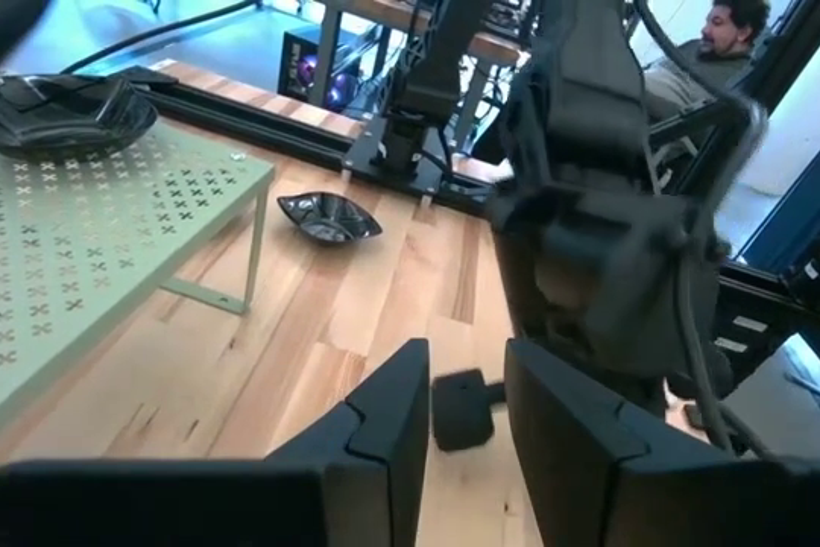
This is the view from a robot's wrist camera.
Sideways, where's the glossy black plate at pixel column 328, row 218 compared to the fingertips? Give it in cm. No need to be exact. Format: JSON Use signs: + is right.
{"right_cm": -11}
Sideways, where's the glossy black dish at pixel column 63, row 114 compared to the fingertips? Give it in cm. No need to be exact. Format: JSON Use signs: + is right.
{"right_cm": -21}
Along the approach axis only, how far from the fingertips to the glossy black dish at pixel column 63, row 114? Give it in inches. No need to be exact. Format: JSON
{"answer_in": 7}
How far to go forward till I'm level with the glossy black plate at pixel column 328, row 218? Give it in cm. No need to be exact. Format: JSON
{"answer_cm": 41}
